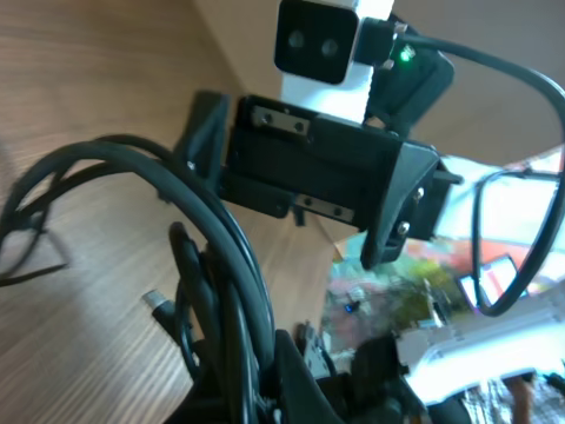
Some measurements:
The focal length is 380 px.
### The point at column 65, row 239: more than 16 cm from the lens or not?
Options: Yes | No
Yes

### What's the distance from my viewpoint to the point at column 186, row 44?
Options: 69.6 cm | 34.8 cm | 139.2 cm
69.6 cm

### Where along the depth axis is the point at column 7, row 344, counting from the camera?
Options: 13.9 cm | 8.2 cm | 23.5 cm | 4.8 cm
23.5 cm

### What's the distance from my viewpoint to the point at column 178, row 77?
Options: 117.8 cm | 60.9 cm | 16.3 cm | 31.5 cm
60.9 cm

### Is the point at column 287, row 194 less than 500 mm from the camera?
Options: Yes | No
Yes

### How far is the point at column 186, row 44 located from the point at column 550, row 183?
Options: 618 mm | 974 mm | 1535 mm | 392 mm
618 mm

